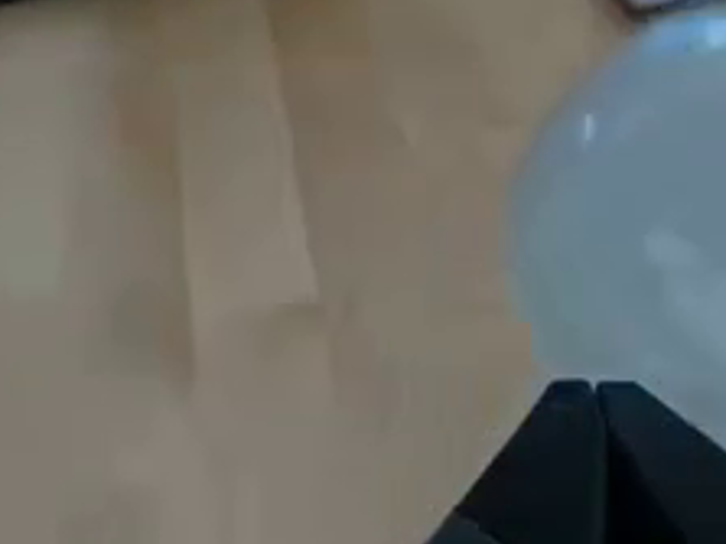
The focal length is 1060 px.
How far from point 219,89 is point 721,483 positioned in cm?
39.0

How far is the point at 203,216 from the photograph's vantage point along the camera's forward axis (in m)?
0.40

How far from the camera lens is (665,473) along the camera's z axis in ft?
0.26

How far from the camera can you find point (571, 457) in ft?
0.28

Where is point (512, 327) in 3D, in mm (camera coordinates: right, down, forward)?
(49, 18, 341)

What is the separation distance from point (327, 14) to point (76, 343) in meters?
0.19

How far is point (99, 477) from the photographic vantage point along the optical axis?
331mm

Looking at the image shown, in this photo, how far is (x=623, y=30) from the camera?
43.2 cm

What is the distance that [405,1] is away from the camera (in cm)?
46.8

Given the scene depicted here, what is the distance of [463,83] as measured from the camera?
1.399ft

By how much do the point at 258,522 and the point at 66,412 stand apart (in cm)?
7.9

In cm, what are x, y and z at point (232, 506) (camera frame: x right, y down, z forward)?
(-3.6, 6.8, 31.6)

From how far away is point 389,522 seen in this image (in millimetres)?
303

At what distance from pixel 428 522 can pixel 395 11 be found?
0.814ft

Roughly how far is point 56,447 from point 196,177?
0.12 m

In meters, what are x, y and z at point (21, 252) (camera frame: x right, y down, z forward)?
(-0.122, -0.008, 0.402)

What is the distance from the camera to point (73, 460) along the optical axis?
0.34 m
